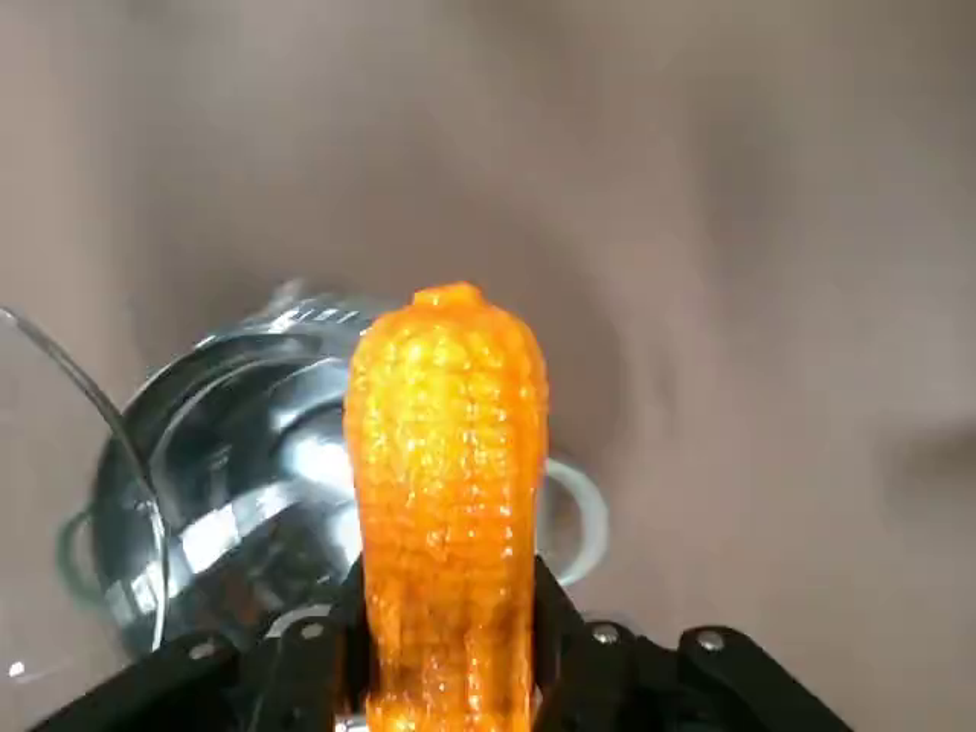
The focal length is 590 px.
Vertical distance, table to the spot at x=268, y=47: 0.0 inches
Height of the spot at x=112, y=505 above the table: 2.9 inches
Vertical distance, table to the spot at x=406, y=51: 0.0 inches
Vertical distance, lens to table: 16.1 inches
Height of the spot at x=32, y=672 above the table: 0.7 inches
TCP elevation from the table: 10.3 inches
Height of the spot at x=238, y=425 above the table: 2.3 inches
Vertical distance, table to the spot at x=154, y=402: 2.7 inches
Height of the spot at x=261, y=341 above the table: 2.3 inches
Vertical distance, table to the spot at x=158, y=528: 3.0 inches
